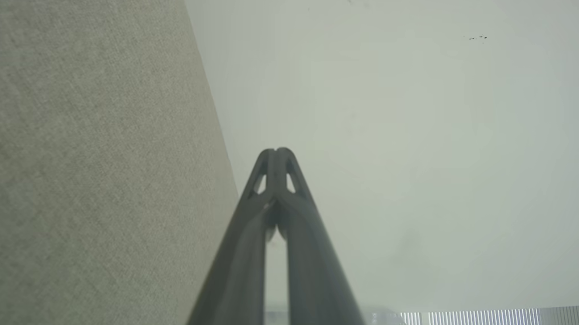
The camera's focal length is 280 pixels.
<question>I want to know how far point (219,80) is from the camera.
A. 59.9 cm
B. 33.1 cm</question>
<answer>A</answer>
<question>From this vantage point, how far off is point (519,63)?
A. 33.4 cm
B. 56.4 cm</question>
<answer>B</answer>
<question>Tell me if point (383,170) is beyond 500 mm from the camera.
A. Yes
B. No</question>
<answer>A</answer>
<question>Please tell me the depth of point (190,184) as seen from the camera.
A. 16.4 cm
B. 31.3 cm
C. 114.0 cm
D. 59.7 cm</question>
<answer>B</answer>
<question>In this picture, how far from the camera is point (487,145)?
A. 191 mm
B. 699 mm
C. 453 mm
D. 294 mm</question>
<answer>B</answer>
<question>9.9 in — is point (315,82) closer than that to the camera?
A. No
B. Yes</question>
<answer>A</answer>
